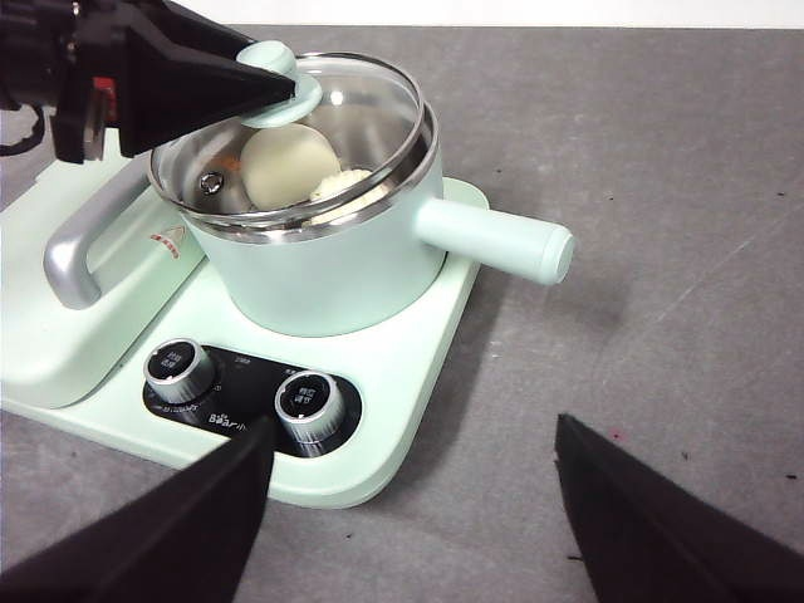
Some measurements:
Is the smooth cream-white block bun at pixel (285, 160) rightward of where the gripper currently is? Answer yes or no.

No.

State whether the pot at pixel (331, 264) appears left or right of the gripper.

Left.

How far forward until the jaws are level with the pot in inches?

7.1 inches.

